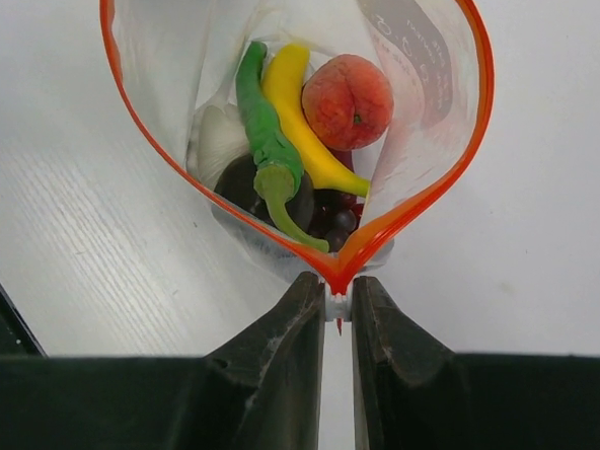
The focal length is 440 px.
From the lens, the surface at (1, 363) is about 37 millimeters away.
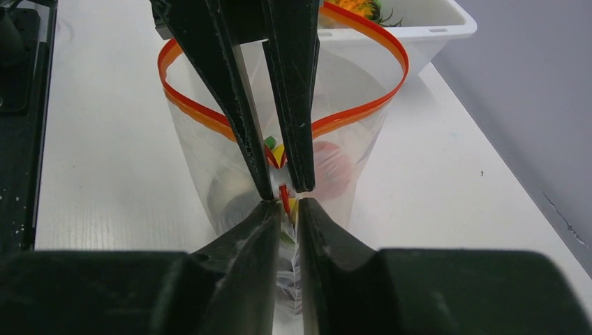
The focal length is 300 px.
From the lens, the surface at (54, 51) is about 423 millimeters away.
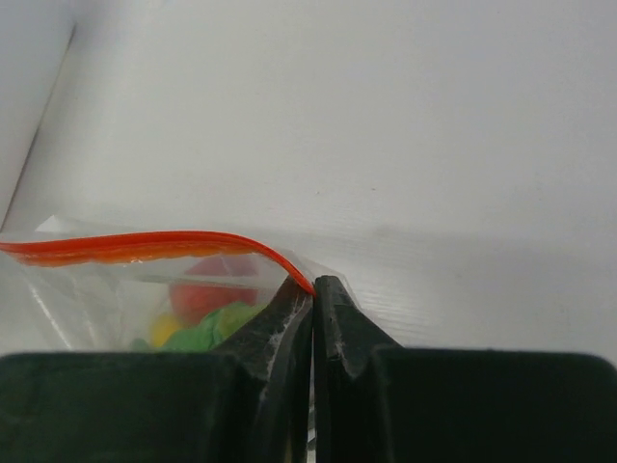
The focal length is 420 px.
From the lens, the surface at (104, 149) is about 475 millimeters away.
